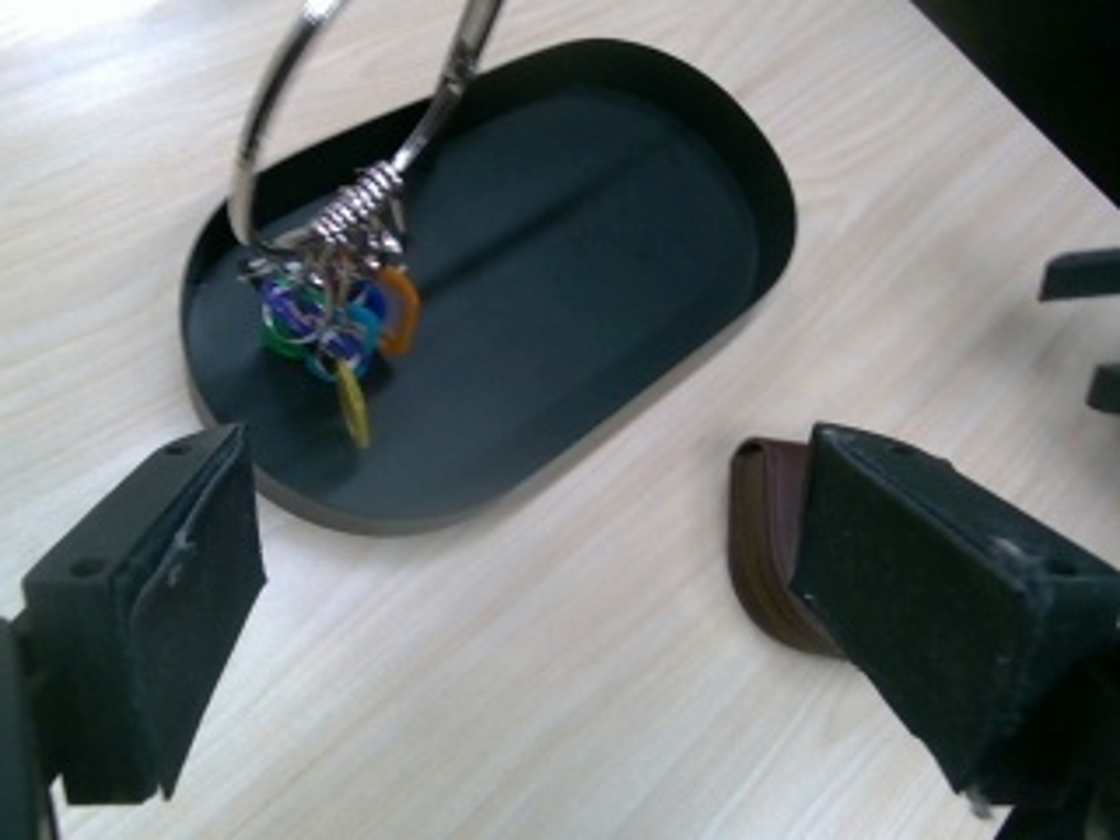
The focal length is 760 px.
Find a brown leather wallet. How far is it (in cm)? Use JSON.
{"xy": [768, 463], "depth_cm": 30.3}
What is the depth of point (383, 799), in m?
0.248
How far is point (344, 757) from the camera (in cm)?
24.9
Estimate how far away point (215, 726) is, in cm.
24.2
